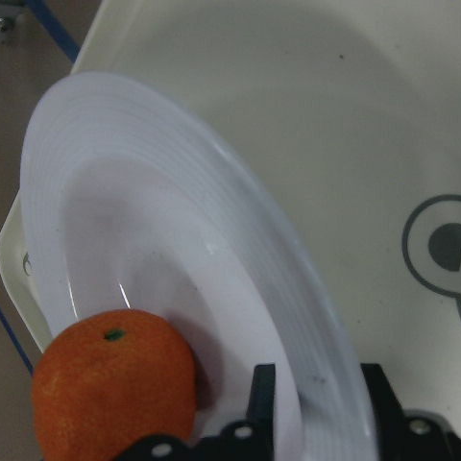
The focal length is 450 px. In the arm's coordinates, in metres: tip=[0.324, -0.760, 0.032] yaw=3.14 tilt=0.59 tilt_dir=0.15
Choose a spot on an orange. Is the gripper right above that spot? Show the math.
Orange: at (113, 383)
Going straight down, the gripper lands at: (354, 355)
Offset right in the picture ≈ -0.081 m
Offset up in the picture ≈ -0.008 m
Picture right, in the arm's axes = (cos(yaw), sin(yaw)) = (cos(3.14), sin(3.14)) = (-1.000, 0.002)
Picture up, in the arm's axes = (-sin(yaw), cos(yaw)) = (-0.002, -1.000)
Move = offset right × picture right + offset up × picture up = -0.081 × (-1.000, 0.002) + (-0.008) × (-0.002, -1.000) = (0.081, 0.008) m
Target = tip + move = (0.324, -0.760) + (0.081, 0.008) = (0.405, -0.752) m
Distance to move = √(0.081² + 0.008²) = 0.081 m
Lined up (within 0.02 m)? 0.081 ≥ 0.02, so no
